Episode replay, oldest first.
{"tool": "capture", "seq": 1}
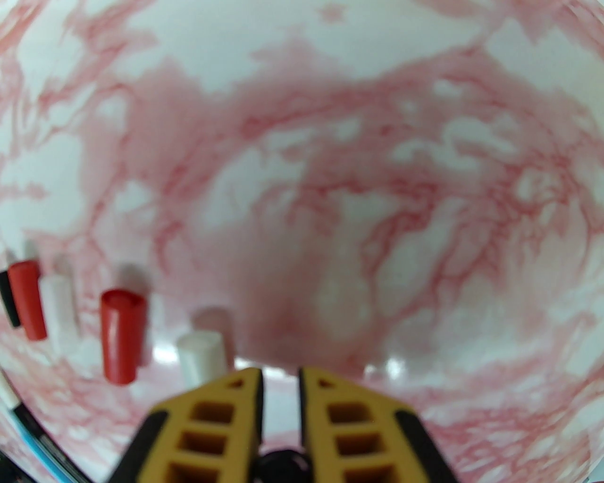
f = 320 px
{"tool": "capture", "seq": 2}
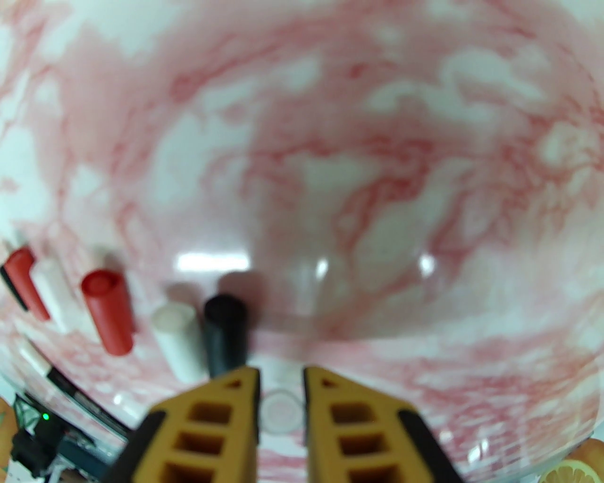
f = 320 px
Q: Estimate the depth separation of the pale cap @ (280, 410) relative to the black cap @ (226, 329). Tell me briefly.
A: By about 4.3 cm.
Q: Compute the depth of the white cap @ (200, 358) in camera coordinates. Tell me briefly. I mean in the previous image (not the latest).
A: About 9.4 cm.
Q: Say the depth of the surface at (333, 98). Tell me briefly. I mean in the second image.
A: The camera is 6.5 cm from the surface at (333, 98).
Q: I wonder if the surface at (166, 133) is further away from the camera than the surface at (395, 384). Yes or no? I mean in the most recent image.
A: No
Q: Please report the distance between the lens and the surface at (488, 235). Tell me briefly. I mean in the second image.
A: Its depth is about 7.2 cm.
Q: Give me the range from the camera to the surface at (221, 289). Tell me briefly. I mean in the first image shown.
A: 10.3 cm from the camera.
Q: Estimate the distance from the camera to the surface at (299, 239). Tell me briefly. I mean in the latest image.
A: The surface at (299, 239) sits about 8.3 cm away.
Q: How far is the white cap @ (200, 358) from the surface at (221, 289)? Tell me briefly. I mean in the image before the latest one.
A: I get 2.5 cm.
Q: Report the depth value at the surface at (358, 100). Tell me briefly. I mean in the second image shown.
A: I'd estimate 6.4 cm.
